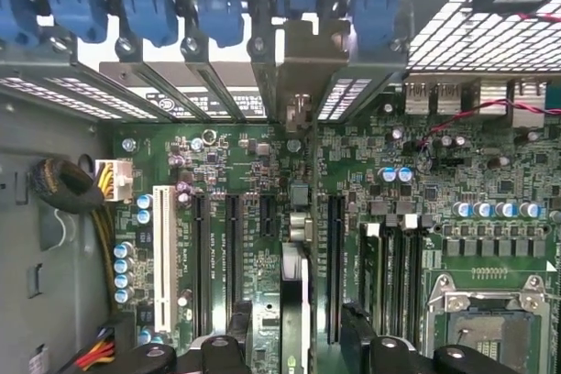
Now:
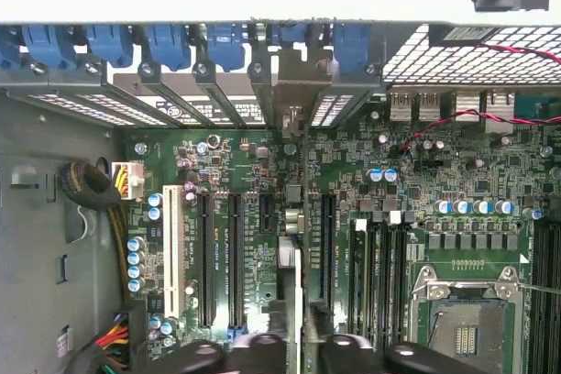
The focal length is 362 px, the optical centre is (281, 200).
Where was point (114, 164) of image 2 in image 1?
[98, 162]
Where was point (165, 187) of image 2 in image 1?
[155, 187]
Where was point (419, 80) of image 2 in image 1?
[440, 67]
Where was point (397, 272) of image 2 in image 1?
[411, 281]
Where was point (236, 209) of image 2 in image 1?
[234, 212]
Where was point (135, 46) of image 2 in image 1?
[110, 16]
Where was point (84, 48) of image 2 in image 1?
[50, 19]
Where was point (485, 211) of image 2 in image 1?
[509, 214]
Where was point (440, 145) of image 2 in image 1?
[460, 141]
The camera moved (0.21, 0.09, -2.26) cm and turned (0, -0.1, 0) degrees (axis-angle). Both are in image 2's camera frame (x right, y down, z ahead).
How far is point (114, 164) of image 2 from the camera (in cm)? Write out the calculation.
In image 1: (98, 162)
Lens distortion: small
Without the rotation = (98, 162) rotated by (0, 0.1, 0) degrees = (99, 162)
Parallax in x = 99 - 114 = -15 px
Pixels from centre = 99 - 281 = -182 px
Depth = (focal length * move right - pixels from centre * move ahead) / parallax = (362 * 0.21 - (-182) * (-2.26)) / (-15) = (76.02 - 411.32) / (-15) = -335.3 / (-15) = 22.4 cm
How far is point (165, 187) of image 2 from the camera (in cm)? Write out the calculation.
In image 1: (155, 187)
Lens distortion: small
Without the rotation = (155, 187) rotated by (0, 0.1, 0) degrees = (156, 187)
Parallax in x = 156 - 165 = -9 px, too small to triangulate
Estimated depth ≈ 23.2 cm
